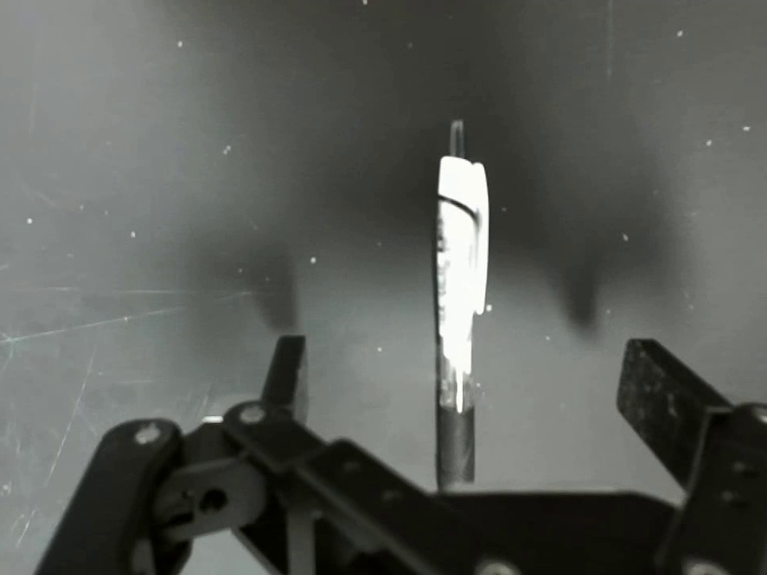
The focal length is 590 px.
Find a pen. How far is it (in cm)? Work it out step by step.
Position in the image: (458, 280)
Edges: (435, 305), (484, 305)
Span in pixels = 484 - 435 = 49 px
Real span ~ 1.6 cm
Distance from the camera = focal length * real span / span in pixels = 590 * 1.6 / 49 = 19.3 cm
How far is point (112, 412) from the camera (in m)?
0.189
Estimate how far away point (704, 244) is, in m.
0.180
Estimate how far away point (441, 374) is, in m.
0.189
